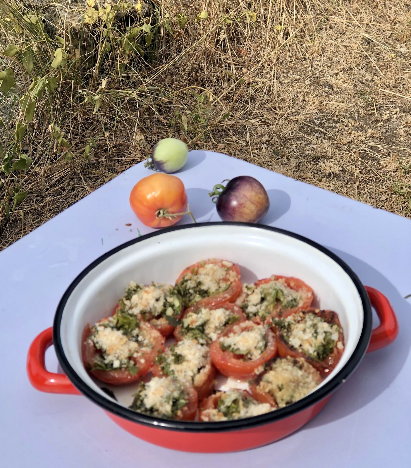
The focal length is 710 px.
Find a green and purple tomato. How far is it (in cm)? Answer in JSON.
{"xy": [241, 200], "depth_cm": 74.3}
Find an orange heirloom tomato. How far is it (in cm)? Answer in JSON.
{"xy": [158, 199], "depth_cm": 74.6}
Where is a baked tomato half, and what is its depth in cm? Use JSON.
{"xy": [120, 349], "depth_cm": 59.4}
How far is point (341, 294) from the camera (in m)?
0.60
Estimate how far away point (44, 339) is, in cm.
59.4
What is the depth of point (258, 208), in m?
0.75
